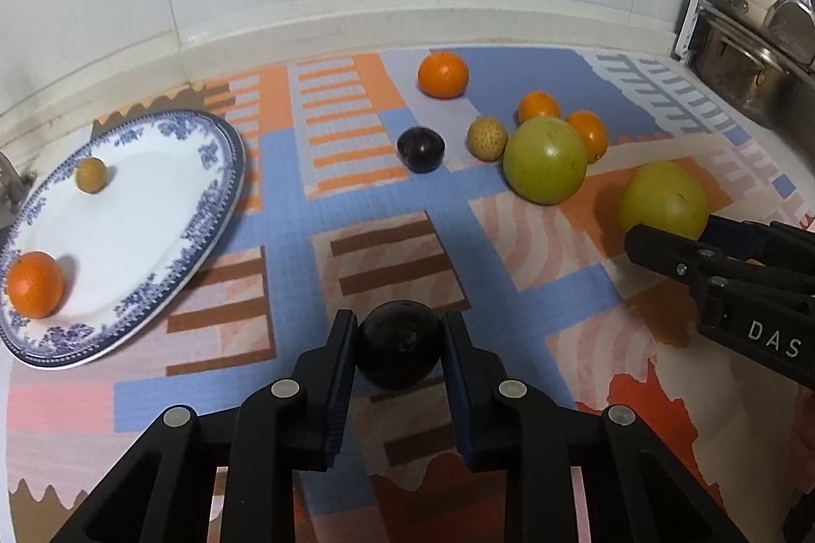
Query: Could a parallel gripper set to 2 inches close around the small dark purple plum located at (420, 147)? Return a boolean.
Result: true
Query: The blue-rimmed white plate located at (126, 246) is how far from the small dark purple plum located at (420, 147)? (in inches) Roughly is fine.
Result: Taking depth into account, the small dark purple plum located at (420, 147) and the blue-rimmed white plate located at (126, 246) are 7 inches apart.
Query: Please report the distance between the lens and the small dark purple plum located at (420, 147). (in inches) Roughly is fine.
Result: The distance between the lens and the small dark purple plum located at (420, 147) is 8 inches.
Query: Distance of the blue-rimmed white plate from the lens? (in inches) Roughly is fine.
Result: The camera depth at the blue-rimmed white plate is 7 inches.
